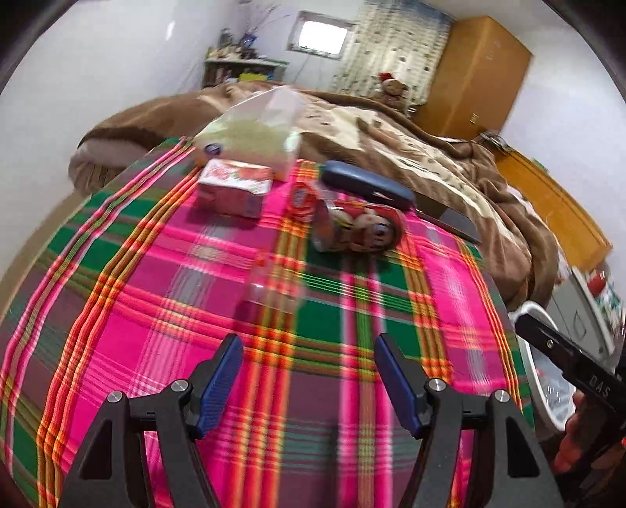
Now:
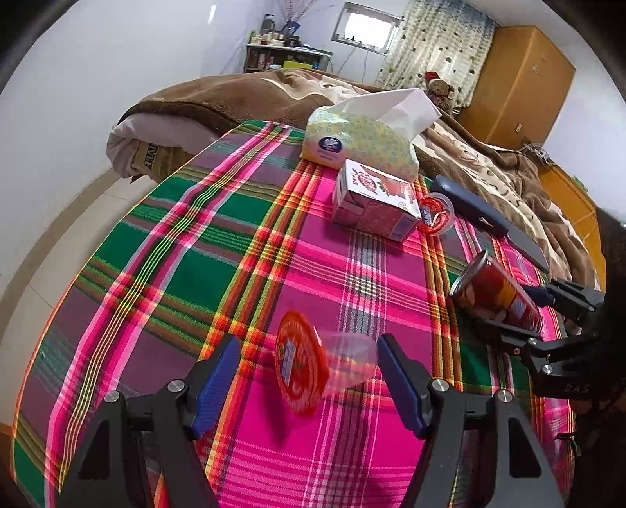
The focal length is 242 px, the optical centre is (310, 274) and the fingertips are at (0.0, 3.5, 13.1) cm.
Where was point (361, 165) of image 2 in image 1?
[227, 161]
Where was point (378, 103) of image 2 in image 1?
[254, 107]
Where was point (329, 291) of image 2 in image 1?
[175, 257]
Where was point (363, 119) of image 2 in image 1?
[242, 123]
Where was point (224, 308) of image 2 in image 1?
[106, 270]
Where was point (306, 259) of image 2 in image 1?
[167, 237]
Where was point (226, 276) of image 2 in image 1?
[113, 252]
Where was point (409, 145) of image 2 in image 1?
[286, 138]
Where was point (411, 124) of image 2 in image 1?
[289, 120]
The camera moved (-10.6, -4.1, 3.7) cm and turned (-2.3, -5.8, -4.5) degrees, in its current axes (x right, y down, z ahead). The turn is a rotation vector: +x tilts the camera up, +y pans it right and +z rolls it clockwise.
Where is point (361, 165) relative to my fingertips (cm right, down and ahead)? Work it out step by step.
Match in image 1: (227, 161)
Lens distortion: too large to triangulate
Depth ≈ 19.4 cm
Right of the camera ≈ 4.5 cm
Down from the camera ≈ -9.7 cm
From the fingertips = (right, down, depth) − fingertips = (4.5, -9.7, 19.4) − (0.0, 3.5, 13.1) = (4.5, -13.2, 6.3) cm
Would closing now pinch that exact spot? no
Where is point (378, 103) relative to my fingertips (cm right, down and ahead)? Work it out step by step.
Match in image 1: (254, 107)
Lens distortion: too large to triangulate
Depth ≈ 21.0 cm
Right of the camera ≈ 7.5 cm
Down from the camera ≈ -19.0 cm
From the fingertips = (right, down, depth) − fingertips = (7.5, -19.0, 21.0) − (0.0, 3.5, 13.1) = (7.5, -22.5, 7.9) cm
Would closing now pinch that exact spot? no
